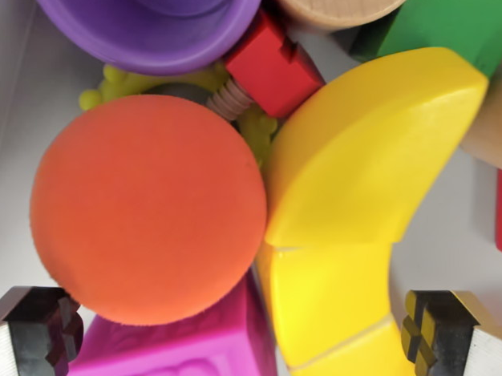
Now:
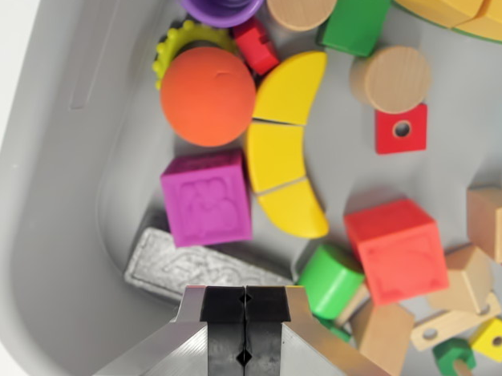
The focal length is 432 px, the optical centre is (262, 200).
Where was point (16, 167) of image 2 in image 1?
out of view
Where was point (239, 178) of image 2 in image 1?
[245, 357]
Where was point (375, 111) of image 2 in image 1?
[499, 173]
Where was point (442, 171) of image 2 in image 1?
out of view
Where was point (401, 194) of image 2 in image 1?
out of view
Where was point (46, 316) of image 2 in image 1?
out of view
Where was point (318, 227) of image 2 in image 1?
out of view
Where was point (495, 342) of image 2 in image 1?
out of view
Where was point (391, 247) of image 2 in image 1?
out of view
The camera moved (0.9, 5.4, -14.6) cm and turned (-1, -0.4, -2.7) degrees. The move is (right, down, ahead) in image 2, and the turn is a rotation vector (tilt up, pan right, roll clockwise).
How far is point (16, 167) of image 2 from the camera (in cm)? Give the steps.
Same point in image 1: out of view, so can't triangulate
Depth by eye ≈ 20.3 cm
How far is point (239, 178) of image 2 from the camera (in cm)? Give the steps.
Same point in image 1: (245, 357)
Lens distortion: small
Without the rotation = (245, 357) rotated by (1, 0.4, 2.7) degrees = (241, 348)
Disparity in y = 348 − 178 = 170 px
Pixels from centre = 348 − 200 = 148 px
Depth = (focal length × move down − pixels from centre × move ahead) / disparity = (432 × 5.4 − 148 × (-14.6)) / 170 = (2332.8 − (-2160.8)) / 170 = 4493.6 / 170 = 26.4 cm
